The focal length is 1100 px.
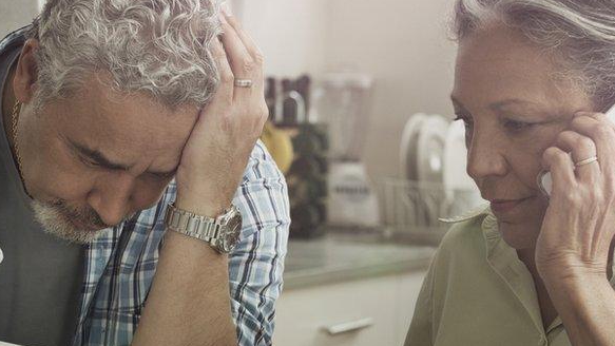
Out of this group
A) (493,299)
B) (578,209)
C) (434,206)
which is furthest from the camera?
(434,206)

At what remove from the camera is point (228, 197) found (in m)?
1.41

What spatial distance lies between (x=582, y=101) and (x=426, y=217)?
1.90m

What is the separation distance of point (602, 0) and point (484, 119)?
182 millimetres

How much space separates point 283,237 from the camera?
5.19 ft

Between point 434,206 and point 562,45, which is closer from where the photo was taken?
point 562,45

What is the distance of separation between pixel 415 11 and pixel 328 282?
112 centimetres

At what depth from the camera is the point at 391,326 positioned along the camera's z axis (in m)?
2.86

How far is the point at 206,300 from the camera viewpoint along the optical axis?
1.41 meters

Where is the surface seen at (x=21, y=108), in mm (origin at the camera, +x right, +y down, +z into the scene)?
(-374, -85, 1447)

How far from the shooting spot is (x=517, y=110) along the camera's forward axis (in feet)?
4.03

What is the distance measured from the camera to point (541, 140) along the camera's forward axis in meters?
1.24

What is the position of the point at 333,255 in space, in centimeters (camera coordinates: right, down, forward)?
(7, 21, 281)

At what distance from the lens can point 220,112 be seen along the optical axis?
1353mm

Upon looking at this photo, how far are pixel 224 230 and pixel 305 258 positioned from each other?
1339mm

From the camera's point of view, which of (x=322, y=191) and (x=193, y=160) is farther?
(x=322, y=191)

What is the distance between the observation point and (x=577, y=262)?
117 cm

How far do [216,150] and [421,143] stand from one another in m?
1.80

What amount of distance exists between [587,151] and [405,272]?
1716 millimetres

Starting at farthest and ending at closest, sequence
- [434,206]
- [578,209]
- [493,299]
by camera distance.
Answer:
[434,206]
[493,299]
[578,209]

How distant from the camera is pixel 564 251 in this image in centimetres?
118

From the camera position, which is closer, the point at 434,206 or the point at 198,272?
the point at 198,272

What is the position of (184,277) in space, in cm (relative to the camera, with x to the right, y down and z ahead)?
(-16, 13, 140)
